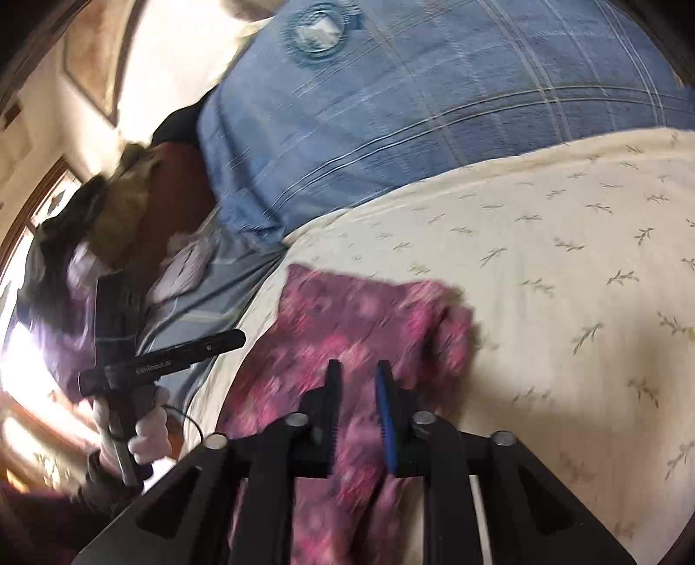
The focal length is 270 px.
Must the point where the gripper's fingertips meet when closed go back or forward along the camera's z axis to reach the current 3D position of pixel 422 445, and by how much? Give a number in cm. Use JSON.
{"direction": "back", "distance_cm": 5.7}

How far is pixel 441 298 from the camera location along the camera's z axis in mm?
183

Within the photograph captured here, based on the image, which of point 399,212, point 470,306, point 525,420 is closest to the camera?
point 525,420

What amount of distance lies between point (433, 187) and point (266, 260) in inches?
15.74

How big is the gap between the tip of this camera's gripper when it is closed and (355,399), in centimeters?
3.8

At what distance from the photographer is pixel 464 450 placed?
0.061m

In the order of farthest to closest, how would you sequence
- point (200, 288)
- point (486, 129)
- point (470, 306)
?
1. point (200, 288)
2. point (486, 129)
3. point (470, 306)

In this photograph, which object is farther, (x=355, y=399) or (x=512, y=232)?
(x=512, y=232)

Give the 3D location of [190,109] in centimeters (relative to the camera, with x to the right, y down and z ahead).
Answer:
(-53.8, -61.1, 60.1)

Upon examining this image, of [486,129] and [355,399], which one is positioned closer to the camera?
[355,399]

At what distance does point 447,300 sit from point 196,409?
0.427 metres

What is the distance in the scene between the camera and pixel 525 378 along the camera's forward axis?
0.128m

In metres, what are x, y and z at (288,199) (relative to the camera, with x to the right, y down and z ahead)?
(-0.129, -0.193, 0.511)

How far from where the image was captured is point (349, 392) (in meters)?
0.161

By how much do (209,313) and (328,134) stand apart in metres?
0.416

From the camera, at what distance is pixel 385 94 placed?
288 millimetres

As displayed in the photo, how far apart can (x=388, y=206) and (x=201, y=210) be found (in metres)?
0.641

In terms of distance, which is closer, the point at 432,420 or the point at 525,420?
the point at 432,420

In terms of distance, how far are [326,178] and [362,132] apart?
0.372 feet

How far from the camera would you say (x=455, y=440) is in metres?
0.066

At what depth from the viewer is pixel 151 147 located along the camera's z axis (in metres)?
0.589

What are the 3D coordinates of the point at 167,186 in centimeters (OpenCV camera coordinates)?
(-57.2, -33.1, 63.0)

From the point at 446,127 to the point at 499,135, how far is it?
0.225ft

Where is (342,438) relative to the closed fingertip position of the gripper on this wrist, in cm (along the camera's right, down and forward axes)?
(-0.6, 5.0, 1.3)

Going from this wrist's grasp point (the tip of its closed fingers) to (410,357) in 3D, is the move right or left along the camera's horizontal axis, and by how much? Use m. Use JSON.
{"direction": "right", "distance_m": 0.034}

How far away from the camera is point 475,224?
0.778 ft

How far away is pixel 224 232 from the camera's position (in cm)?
60.8
